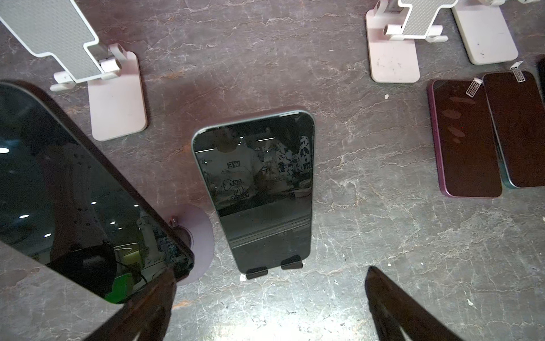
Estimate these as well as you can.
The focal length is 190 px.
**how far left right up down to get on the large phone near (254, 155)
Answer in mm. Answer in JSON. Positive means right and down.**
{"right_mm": -9, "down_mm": -44}

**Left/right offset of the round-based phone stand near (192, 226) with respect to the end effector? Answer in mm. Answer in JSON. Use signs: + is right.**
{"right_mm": -92}

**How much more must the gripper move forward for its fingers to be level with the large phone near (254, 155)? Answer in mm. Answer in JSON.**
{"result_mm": 41}

